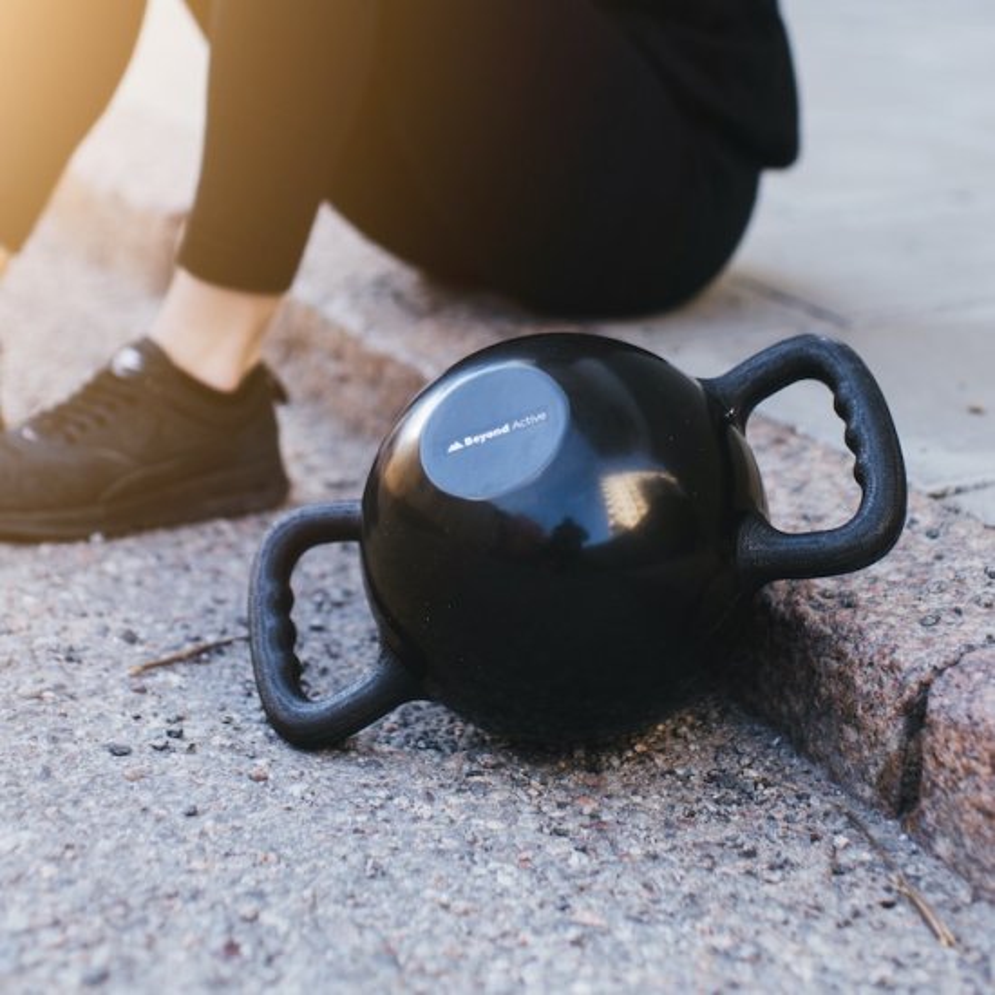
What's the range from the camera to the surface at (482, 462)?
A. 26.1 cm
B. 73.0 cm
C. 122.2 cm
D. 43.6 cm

C. 122.2 cm

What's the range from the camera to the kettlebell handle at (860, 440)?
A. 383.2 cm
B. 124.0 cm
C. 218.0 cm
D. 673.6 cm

B. 124.0 cm

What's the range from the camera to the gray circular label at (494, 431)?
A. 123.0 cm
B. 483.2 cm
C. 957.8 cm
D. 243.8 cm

A. 123.0 cm

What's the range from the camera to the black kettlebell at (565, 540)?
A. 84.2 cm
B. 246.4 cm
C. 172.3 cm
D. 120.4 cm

D. 120.4 cm

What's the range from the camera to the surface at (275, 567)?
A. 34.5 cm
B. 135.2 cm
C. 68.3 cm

B. 135.2 cm

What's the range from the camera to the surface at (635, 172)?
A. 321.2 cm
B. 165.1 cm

B. 165.1 cm

